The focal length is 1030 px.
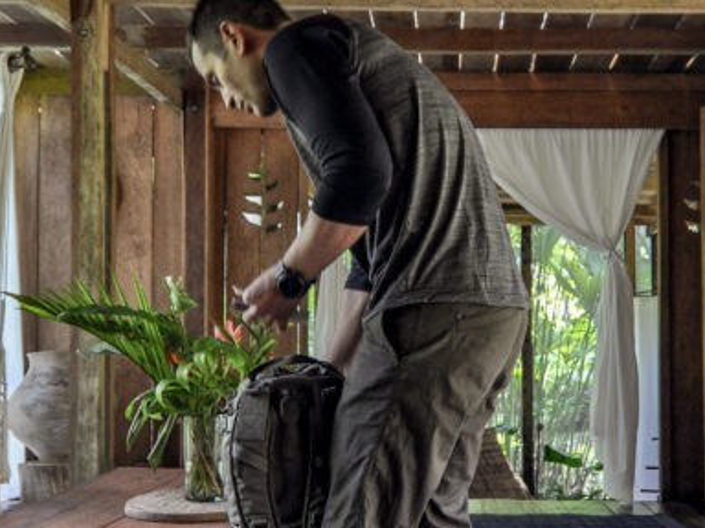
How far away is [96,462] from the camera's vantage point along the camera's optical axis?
13.1 feet

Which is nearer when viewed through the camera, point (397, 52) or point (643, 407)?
point (397, 52)

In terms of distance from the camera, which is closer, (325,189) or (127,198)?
(325,189)

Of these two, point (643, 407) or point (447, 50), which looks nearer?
point (447, 50)

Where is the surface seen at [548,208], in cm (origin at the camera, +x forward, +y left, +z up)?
(574, -111, 32)

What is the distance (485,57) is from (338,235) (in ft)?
12.8

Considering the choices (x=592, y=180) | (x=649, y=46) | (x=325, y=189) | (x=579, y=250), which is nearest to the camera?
(x=325, y=189)

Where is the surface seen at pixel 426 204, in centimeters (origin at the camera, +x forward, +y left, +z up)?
(181, -13, 10)

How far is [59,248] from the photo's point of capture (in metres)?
5.99

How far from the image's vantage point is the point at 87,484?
3.18 meters

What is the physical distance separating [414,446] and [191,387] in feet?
2.59

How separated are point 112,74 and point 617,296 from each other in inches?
120

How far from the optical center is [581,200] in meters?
5.73

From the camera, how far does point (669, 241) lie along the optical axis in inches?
221

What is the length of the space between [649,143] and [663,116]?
6.8 inches

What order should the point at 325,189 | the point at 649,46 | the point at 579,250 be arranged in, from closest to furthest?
the point at 325,189 → the point at 649,46 → the point at 579,250

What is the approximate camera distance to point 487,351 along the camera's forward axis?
1.77 metres

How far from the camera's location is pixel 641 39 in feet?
15.5

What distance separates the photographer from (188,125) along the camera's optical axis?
19.7 feet

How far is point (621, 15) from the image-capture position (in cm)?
464

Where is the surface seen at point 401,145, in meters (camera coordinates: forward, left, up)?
(1.83, -0.09, 0.21)

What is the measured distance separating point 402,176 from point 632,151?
13.5ft

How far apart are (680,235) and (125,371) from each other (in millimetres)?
3228
